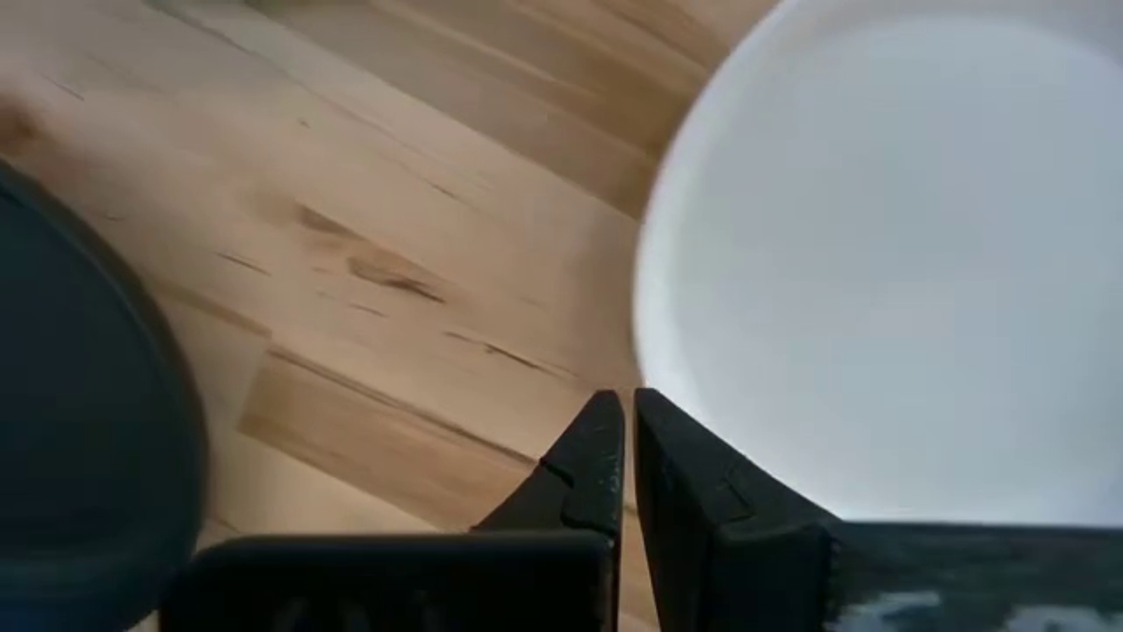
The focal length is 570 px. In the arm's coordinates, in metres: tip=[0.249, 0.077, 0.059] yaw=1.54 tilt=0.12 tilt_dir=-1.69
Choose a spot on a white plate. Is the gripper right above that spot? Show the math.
White plate: pixel (879, 287)
Where the gripper would land: (633, 313)
Offset right in the picture ≈ 0.071 m
Offset up in the picture ≈ 0.007 m
Picture right, in the arm's axes = (cos(yaw), sin(yaw)) = (cos(1.54), sin(1.54)) = (0.031, 1.000)
Picture up, in the arm's axes = (-sin(yaw), cos(yaw)) = (-1.000, 0.031)
Move = offset right · picture right + offset up · picture up = 0.071 · (0.031, 1.000) + 0.007 · (-1.000, 0.031) = (-0.005, 0.071) m
Target = tip + move = (0.249, 0.077) + (-0.005, 0.071) = (0.244, 0.148) m
Distance to move = √((-0.005)² + 0.071²) = 0.071 m
Lined up (within 0.02 m)? 0.071 ≥ 0.02, so no
